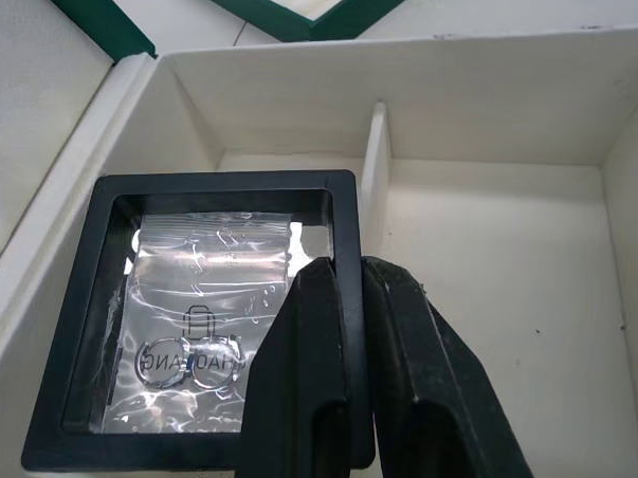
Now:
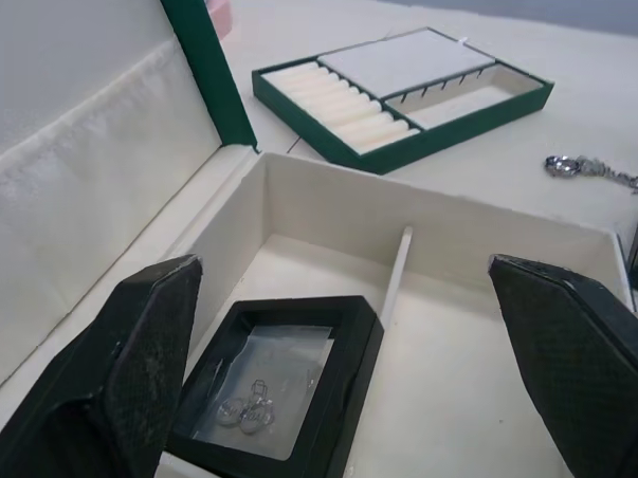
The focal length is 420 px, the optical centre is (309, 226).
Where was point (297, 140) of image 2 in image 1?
[243, 26]
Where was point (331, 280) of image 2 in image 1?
hidden
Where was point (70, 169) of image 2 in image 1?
out of view
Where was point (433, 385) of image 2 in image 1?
[449, 298]
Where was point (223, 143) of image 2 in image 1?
[115, 60]
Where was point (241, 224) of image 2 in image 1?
[165, 158]
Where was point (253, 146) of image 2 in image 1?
[149, 51]
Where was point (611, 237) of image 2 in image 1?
out of view
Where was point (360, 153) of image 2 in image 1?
[313, 20]
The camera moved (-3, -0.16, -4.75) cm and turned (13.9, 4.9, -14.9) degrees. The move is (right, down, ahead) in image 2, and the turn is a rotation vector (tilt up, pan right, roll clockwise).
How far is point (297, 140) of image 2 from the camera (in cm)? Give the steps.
In image 1: (243, 26)
Lens distortion: small
With the camera's turn undone = (243, 26) rotated by (-13.9, -4.9, 14.9) degrees = (251, 124)
Shift in x = 251 − 297 = -46 px
Pixels from centre = 251 − 309 = -58 px
Depth = (focal length × move right − pixels from centre × move ahead) ÷ shift = (420 × (-3) − (-58) × (-4.75)) ÷ (-46) = (-1260 − 275.5) ÷ (-46) = -1535.5 ÷ (-46) = 33.4 cm
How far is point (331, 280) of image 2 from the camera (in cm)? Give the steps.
In image 1: hidden, so can't triangulate
Depth by eye ≈ 21.9 cm
